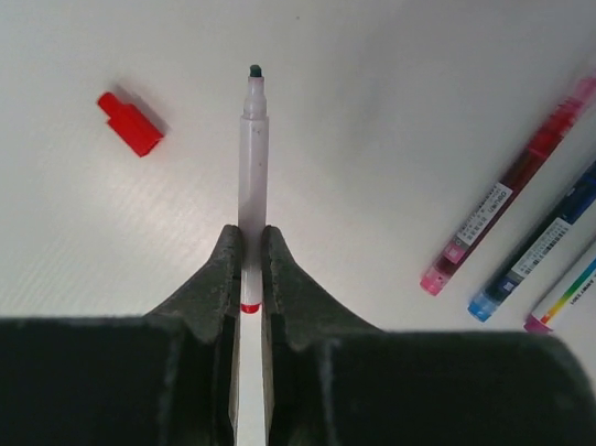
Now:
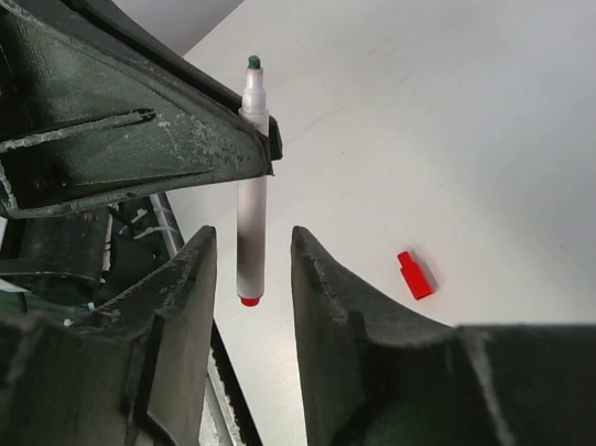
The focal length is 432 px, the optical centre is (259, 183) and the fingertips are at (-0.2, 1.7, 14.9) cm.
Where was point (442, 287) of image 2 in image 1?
[170, 130]
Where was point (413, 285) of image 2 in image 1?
[132, 140]
